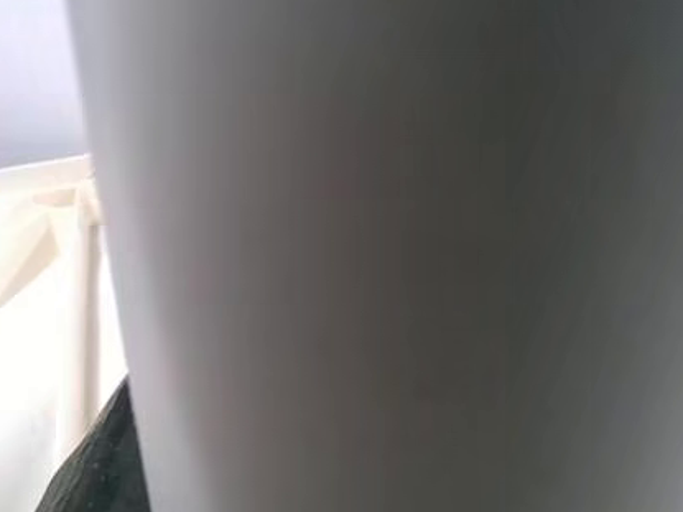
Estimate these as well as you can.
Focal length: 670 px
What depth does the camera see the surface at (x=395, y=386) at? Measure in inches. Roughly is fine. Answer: 2 in
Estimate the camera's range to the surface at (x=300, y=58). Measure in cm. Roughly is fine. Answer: 4 cm
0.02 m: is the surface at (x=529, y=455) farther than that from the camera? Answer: yes
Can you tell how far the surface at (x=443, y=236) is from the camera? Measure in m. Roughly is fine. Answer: 0.04 m
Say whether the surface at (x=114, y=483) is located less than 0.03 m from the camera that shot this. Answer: no
